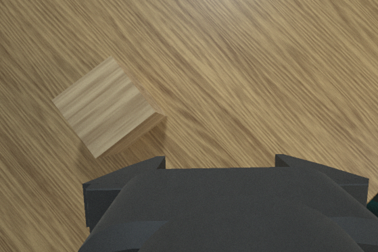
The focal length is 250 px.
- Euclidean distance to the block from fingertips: 100 millimeters
